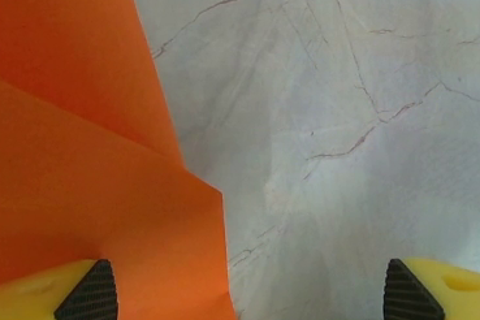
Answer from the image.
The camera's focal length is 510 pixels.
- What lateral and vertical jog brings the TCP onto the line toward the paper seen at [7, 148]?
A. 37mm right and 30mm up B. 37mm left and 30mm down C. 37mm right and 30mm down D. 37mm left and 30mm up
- D
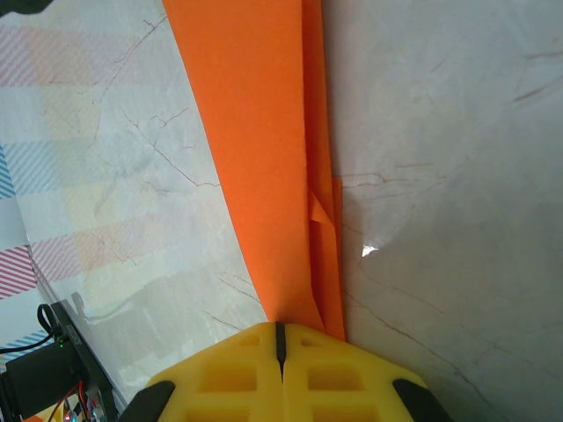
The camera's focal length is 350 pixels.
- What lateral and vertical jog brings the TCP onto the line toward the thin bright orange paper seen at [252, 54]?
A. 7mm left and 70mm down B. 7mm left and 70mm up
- B
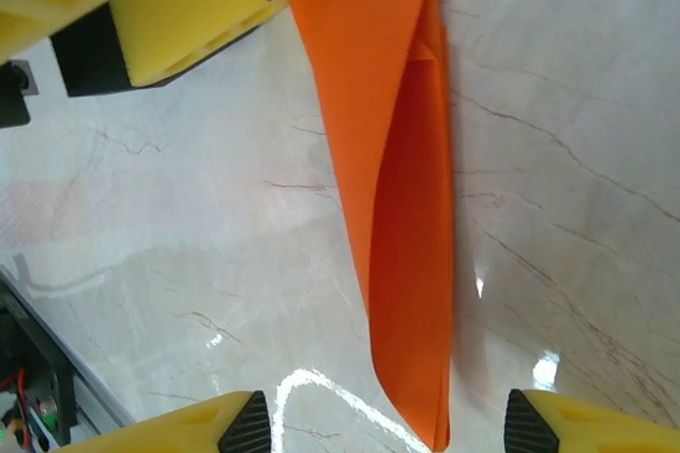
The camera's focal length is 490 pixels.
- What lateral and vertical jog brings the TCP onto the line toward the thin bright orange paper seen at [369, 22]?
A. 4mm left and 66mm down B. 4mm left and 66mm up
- B
